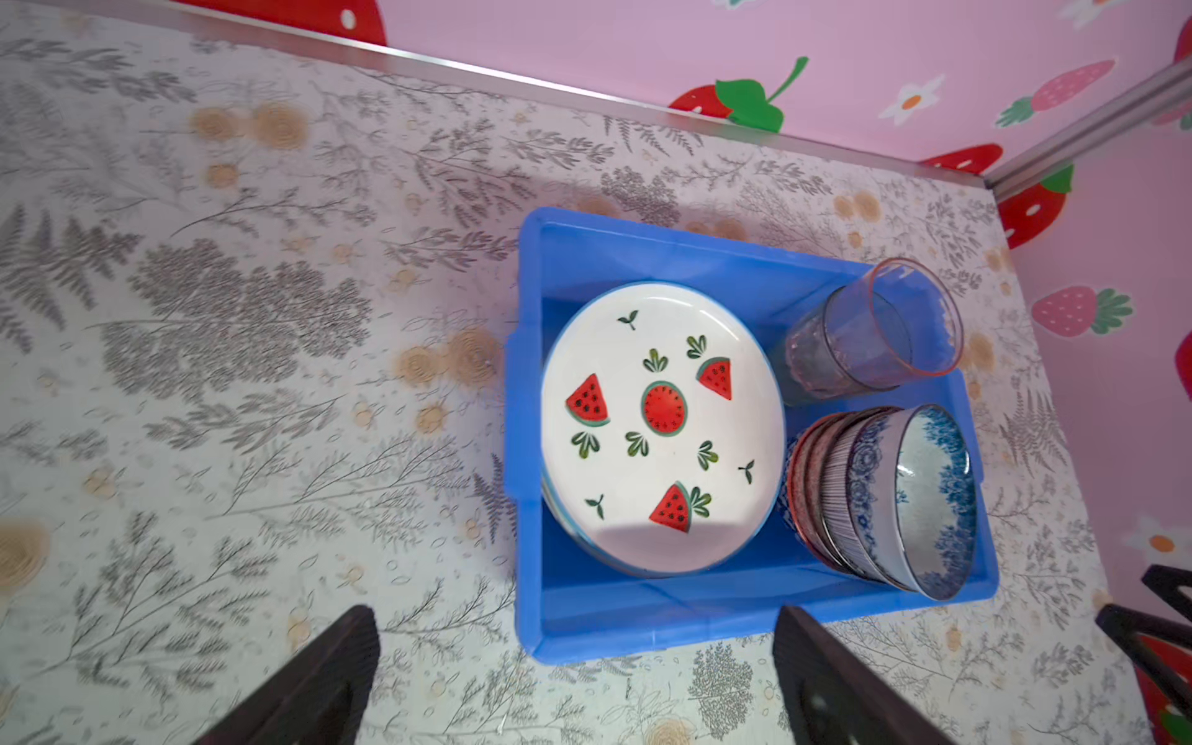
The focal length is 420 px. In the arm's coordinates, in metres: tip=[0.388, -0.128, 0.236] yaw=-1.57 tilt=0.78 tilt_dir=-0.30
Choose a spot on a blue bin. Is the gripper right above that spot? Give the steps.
Blue bin: pixel (644, 622)
Where the gripper would land: (489, 551)
Gap right in the picture ≈ 0.080 m
Gap up in the picture ≈ -0.031 m
Picture right, in the arm's axes = (cos(yaw), sin(yaw)) = (cos(-1.57), sin(-1.57)) = (0.001, -1.000)
Picture up, in the arm's axes = (-sin(yaw), cos(yaw)) = (1.000, 0.001)
Move = gap right * picture right + gap up * picture up = 0.080 * (0.001, -1.000) + (-0.031) * (1.000, 0.001) = (-0.031, -0.080) m
Target = tip + move = (0.388, -0.128) + (-0.031, -0.080) = (0.357, -0.208) m
Distance to move = sqrt((-0.031)^2 + (-0.080)^2) = 0.086 m
Lined up (within 0.02 m)? 0.086 >= 0.02, so no
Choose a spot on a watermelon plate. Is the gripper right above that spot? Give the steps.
Watermelon plate: pixel (662, 429)
Where the gripper would land: (489, 551)
Gap right in the picture ≈ 0.125 m
Gap up in the picture ≈ 0.082 m
Picture right, in the arm's axes = (cos(yaw), sin(yaw)) = (cos(-1.57), sin(-1.57)) = (0.001, -1.000)
Picture up, in the arm's axes = (-sin(yaw), cos(yaw)) = (1.000, 0.001)
Move = gap right * picture right + gap up * picture up = 0.125 * (0.001, -1.000) + 0.082 * (1.000, 0.001) = (0.082, -0.125) m
Target = tip + move = (0.388, -0.128) + (0.082, -0.125) = (0.470, -0.253) m
Distance to move = sqrt(0.082^2 + (-0.125)^2) = 0.149 m
Lined up (within 0.02 m)? 0.149 >= 0.02, so no
